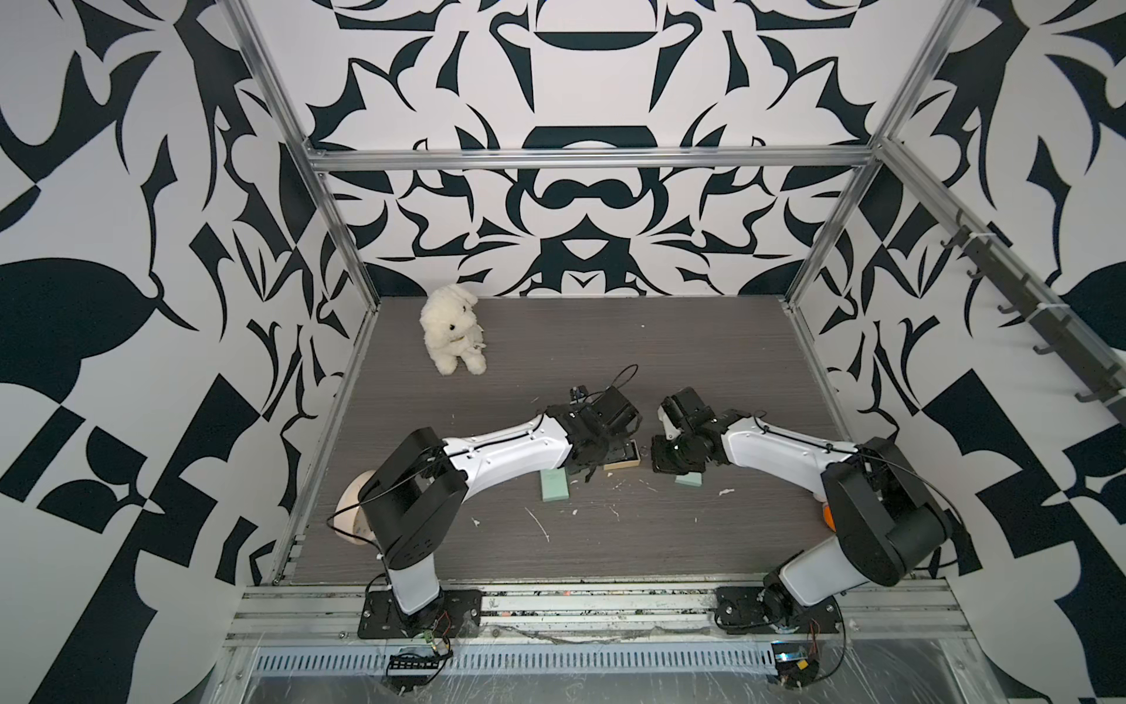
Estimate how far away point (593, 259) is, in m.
1.176
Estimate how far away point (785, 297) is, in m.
1.267
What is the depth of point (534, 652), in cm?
72.5
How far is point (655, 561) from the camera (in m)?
0.814
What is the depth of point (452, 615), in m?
0.751
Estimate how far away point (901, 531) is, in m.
0.459
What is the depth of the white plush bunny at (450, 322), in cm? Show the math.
Opposite edges: (444, 285), (457, 360)
Real size ≈ 17.9 cm
Apparent size = √((457 - 444)² + (360 - 285)²) = 76 px
Focal length ≈ 440 px
Distance from the camera = focal length × real size / apparent size = 440 × 17.9 / 76 = 103.6 cm
